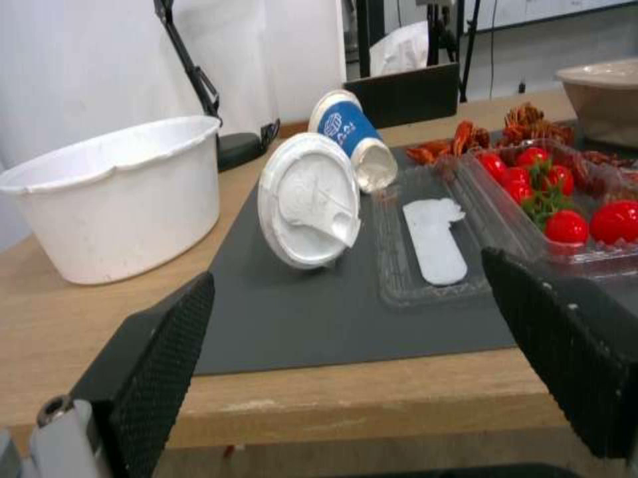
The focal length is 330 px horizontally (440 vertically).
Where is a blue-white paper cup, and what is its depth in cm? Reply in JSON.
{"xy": [337, 118], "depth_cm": 42.7}
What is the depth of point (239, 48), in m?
0.75
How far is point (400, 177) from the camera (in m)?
0.40
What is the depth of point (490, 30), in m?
2.26
